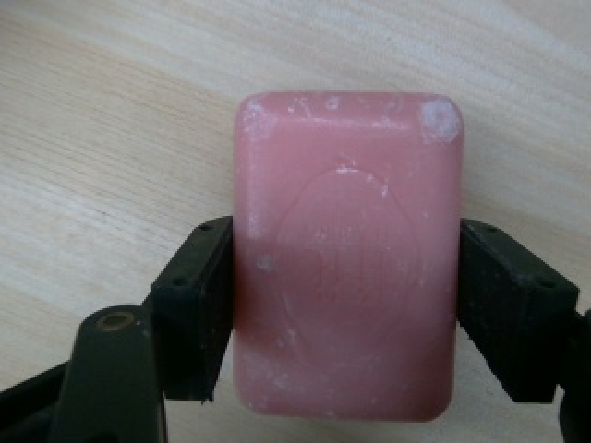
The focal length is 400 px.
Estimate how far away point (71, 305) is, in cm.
12.8
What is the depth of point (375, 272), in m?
0.077
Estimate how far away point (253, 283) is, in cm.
8.0
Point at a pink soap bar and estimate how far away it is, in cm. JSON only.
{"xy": [348, 215], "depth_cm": 7.7}
